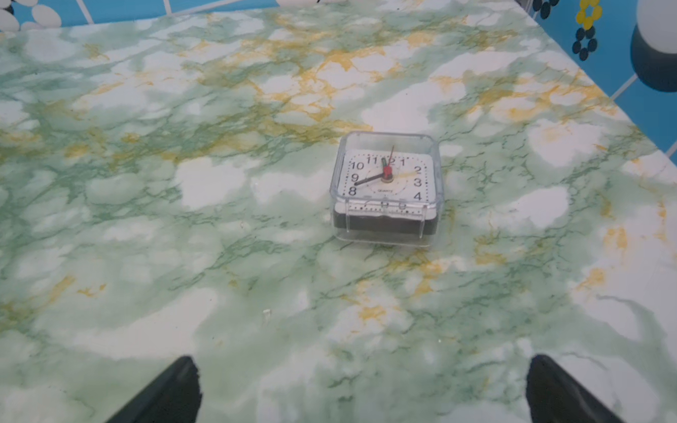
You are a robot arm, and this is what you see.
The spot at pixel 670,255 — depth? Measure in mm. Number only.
195
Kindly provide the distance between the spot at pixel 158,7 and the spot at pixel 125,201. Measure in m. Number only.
0.274
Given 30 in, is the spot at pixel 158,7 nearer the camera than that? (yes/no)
Yes
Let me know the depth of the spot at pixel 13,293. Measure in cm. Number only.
18.4
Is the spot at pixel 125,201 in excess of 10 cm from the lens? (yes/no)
Yes
